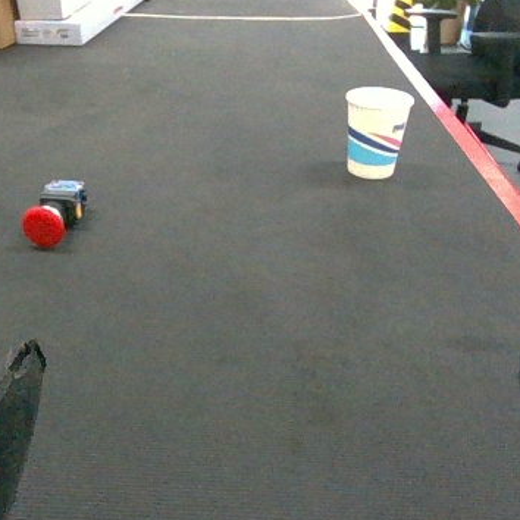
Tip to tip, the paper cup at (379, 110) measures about 10.4 centimetres.
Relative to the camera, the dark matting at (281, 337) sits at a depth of 44.4 centimetres.
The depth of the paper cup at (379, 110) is 64.5 centimetres.
